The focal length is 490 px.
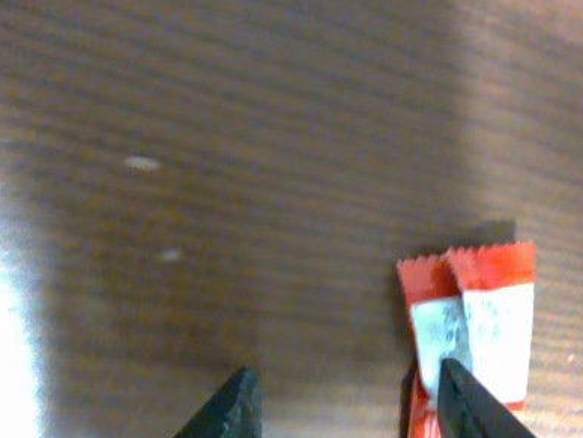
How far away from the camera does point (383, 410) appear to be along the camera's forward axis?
10.9 cm

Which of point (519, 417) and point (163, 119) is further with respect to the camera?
point (519, 417)

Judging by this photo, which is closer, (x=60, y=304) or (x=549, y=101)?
(x=60, y=304)

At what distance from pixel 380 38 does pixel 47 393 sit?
0.096 meters

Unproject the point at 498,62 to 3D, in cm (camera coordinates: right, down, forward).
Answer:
(5.0, -3.8, 11.4)

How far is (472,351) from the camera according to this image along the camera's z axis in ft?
0.338

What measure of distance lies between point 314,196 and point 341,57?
30mm

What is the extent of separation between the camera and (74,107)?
3.53 inches

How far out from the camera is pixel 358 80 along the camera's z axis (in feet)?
0.342

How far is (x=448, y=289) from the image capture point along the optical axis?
10.5 cm

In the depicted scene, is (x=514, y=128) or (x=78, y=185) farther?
(x=514, y=128)

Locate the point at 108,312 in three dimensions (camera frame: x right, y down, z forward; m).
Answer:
(-0.033, 0.017, 0.093)

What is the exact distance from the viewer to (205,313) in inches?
3.83

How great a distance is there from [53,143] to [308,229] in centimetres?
4.9

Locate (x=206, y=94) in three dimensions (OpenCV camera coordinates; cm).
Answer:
(-1.6, -2.4, 9.6)

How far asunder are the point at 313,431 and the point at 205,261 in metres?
0.044

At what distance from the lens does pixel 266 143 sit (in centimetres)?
9.9

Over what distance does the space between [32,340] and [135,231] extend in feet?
0.084

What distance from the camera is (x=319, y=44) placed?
0.102m

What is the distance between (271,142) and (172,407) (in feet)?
0.182

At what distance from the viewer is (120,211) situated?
93 millimetres
